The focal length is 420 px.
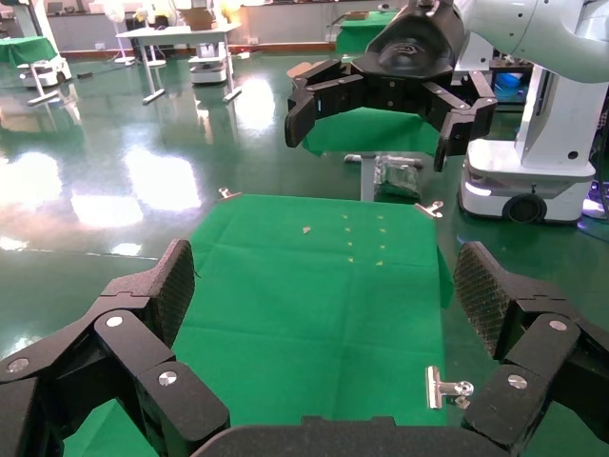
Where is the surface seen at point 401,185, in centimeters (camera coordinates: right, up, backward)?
(54.7, 24.6, -235.9)

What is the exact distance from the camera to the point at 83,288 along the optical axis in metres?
1.859

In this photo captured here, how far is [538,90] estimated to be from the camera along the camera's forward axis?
1.752 m

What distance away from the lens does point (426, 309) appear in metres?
0.762

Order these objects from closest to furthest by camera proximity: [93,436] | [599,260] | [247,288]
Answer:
[93,436], [247,288], [599,260]

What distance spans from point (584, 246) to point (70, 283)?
235.1 cm

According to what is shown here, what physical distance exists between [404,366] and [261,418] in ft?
0.784

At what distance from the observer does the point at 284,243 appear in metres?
0.948

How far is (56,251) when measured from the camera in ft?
6.867

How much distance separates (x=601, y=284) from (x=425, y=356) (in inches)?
54.79

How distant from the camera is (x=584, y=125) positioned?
5.563 feet

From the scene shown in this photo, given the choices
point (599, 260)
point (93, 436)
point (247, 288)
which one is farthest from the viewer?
point (599, 260)

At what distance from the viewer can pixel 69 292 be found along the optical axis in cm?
183.5

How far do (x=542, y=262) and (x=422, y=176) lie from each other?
35.48 inches

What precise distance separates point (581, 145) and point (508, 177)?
30.6cm

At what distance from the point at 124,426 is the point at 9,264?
6.095 ft

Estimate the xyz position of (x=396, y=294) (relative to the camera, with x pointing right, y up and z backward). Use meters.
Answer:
(0.177, -0.128, -0.800)

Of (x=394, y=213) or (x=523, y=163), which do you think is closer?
(x=394, y=213)

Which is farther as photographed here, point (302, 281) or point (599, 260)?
point (599, 260)

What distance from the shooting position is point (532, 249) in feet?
6.052

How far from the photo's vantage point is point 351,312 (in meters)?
0.760

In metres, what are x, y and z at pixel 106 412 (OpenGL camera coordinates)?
(-0.291, -0.270, -0.598)

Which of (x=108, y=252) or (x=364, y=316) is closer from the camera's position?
(x=364, y=316)
